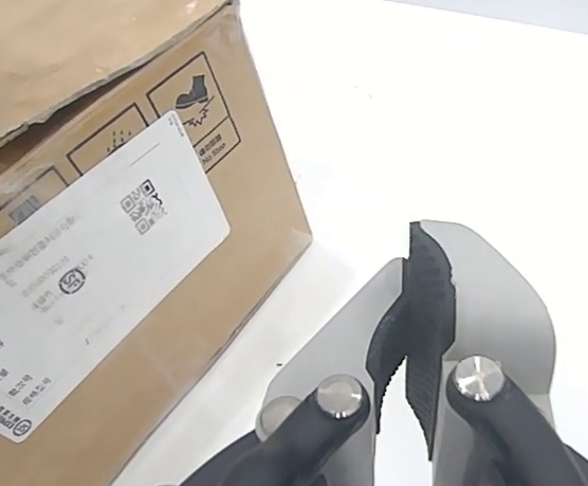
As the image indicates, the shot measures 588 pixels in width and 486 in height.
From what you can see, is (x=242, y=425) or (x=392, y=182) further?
(x=392, y=182)

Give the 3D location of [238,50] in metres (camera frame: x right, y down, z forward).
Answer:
(-0.025, -0.086, 0.243)

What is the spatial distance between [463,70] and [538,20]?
4.778 ft

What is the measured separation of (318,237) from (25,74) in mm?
189

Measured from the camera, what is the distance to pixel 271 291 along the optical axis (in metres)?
0.330

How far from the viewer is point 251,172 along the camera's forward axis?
0.277m

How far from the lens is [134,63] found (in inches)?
8.14

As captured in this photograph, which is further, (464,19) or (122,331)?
(464,19)

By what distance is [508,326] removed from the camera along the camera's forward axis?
8.9 cm

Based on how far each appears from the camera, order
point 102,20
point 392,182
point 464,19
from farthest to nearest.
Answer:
point 464,19 → point 392,182 → point 102,20

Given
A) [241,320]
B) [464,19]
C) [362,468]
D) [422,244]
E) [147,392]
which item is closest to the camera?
[362,468]

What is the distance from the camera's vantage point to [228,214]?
0.274 meters

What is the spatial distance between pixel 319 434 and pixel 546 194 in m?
0.306

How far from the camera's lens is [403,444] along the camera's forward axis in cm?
25.1

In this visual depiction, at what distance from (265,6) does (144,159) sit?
414 millimetres

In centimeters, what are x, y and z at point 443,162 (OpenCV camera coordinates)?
(10.8, -6.0, 36.9)

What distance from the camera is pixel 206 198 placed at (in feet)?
0.851

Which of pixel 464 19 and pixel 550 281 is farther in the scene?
pixel 464 19

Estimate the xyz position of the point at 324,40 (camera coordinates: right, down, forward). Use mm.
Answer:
(27, -196, 507)

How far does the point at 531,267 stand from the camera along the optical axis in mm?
295

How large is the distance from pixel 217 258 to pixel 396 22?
0.349 meters

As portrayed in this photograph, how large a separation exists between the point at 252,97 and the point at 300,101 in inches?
7.95

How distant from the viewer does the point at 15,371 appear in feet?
0.707
